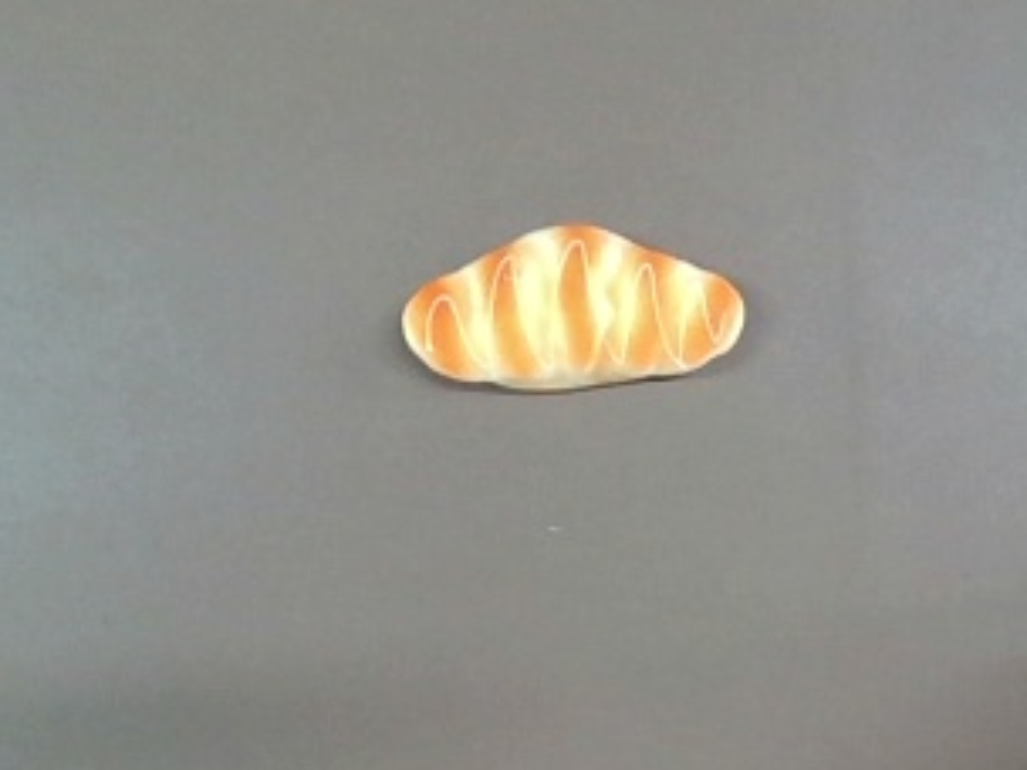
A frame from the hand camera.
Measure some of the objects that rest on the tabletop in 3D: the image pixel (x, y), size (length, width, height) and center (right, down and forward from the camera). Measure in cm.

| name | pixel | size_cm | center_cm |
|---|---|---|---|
| orange toy bread | [579, 305] | [13.1, 6.1, 3.3] | [2.5, -2.9, 52.9] |

